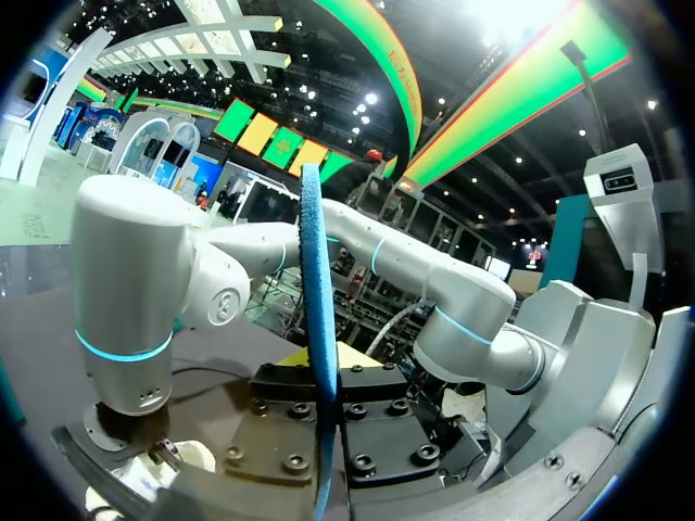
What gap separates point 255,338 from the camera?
2.889ft

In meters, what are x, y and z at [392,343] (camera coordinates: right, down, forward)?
(0.629, 0.993, 2.547)

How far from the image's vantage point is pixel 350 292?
96.32 inches

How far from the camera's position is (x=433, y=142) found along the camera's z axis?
4562mm

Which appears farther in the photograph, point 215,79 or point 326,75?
point 215,79

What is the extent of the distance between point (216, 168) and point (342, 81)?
438.3cm

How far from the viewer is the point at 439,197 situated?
6761 millimetres

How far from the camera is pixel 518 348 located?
296 millimetres

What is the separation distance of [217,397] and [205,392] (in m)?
0.035

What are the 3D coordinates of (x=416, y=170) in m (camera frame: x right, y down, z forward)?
(2.136, -2.458, 5.798)

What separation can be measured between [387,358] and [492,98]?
4563 millimetres

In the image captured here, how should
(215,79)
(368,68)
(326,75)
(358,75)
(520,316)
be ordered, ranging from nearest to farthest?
1. (520,316)
2. (368,68)
3. (358,75)
4. (326,75)
5. (215,79)

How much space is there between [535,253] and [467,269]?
325.83 inches

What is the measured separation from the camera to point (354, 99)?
482.2 cm

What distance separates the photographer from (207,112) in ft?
17.680

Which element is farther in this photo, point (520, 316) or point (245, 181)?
point (245, 181)

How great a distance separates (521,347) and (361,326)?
2.263 metres

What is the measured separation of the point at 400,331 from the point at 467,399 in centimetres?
112.3

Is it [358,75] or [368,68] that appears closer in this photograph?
[368,68]

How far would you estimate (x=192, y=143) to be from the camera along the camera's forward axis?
4394mm

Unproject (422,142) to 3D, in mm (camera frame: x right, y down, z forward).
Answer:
(2143, -2998, 5081)

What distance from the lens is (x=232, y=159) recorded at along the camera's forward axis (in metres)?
6.161

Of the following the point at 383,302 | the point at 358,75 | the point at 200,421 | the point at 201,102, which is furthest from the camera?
the point at 201,102
